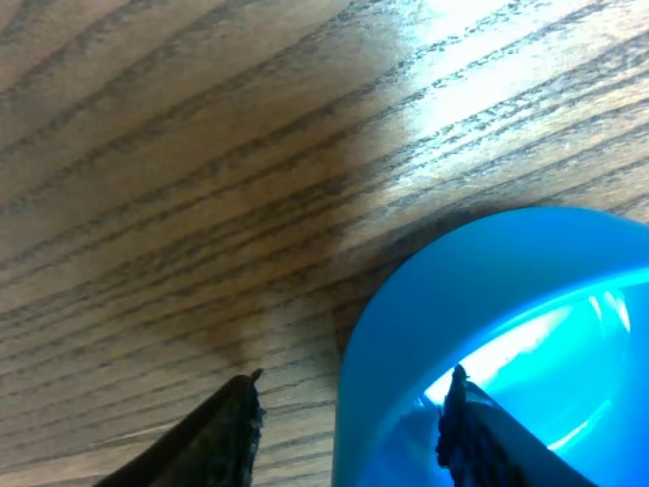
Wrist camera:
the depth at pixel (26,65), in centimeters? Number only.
8.6
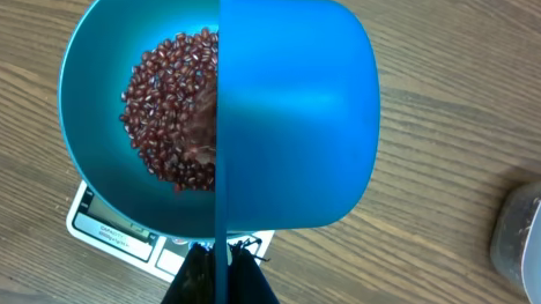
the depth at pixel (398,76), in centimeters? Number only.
32.4
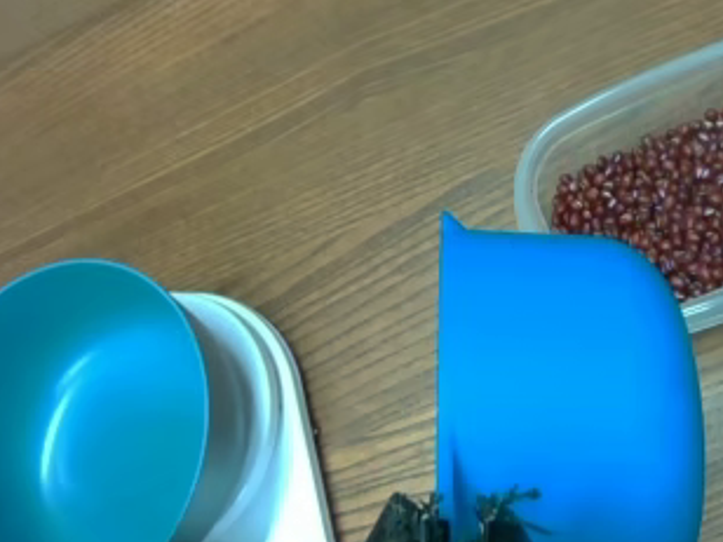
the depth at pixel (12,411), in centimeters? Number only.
43.5
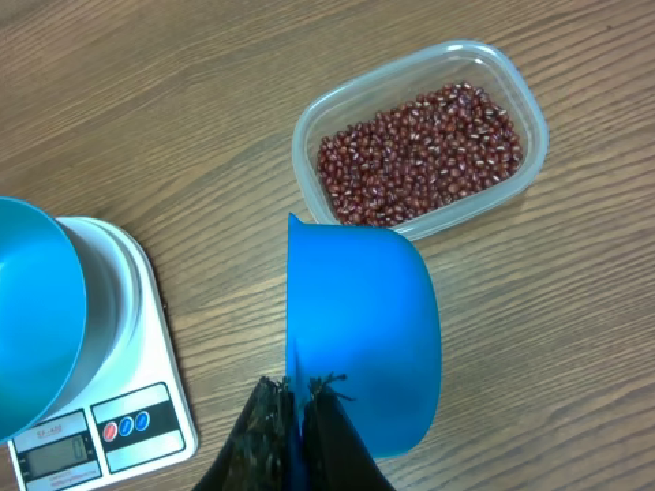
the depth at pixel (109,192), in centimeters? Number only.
39.7
